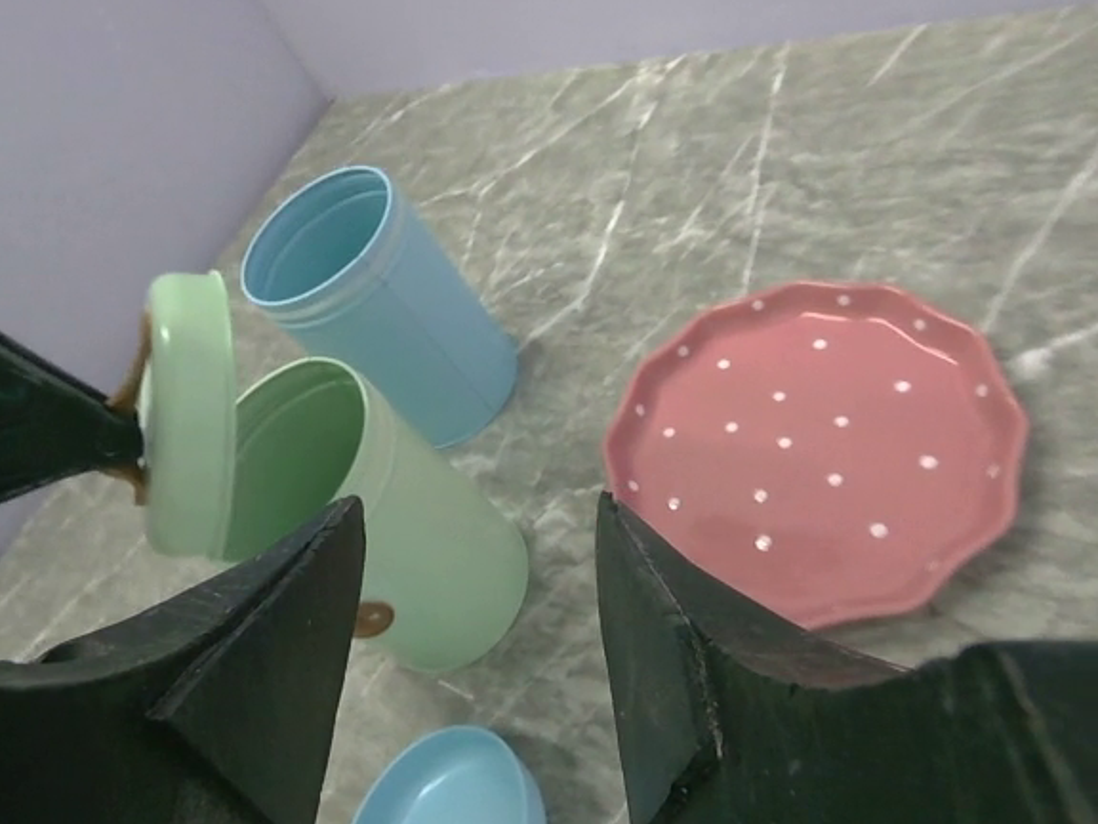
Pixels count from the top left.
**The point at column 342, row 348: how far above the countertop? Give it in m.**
Around 0.114 metres

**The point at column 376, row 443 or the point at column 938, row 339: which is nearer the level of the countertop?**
The point at column 938, row 339

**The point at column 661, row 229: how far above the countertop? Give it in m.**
Around 0.000 metres

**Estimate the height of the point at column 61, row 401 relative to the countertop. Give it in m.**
Around 0.246 metres

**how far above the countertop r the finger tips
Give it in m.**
Around 0.244 metres

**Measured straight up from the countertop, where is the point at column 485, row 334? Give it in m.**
Around 0.045 metres

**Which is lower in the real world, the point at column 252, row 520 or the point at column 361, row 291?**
The point at column 252, row 520

